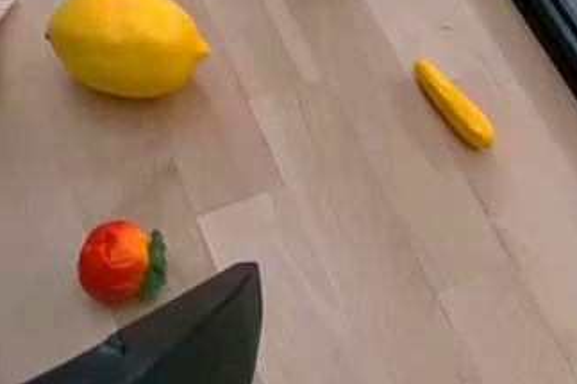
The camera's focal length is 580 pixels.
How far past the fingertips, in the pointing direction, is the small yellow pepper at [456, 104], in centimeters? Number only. 23
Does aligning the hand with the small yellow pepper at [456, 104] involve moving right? yep
